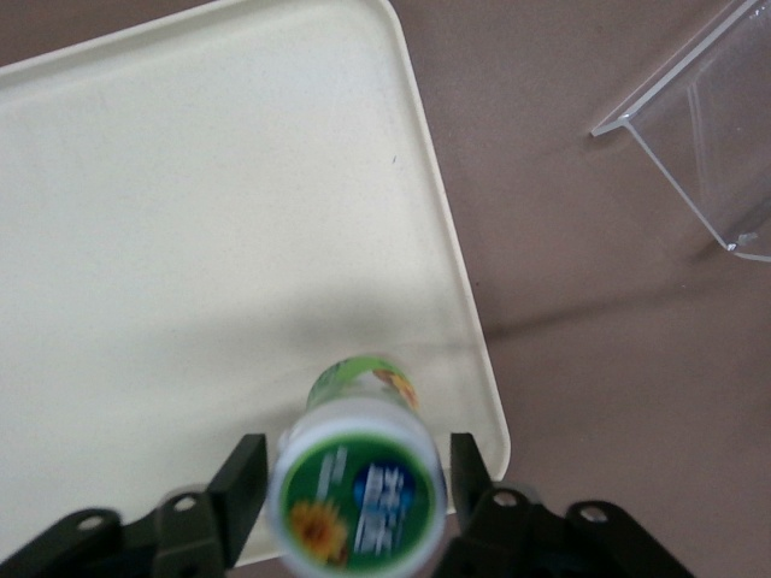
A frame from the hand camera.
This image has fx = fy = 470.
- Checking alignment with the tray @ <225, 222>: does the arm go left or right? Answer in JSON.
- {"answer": "left"}
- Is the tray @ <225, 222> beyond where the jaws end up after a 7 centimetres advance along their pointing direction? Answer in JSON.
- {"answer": true}
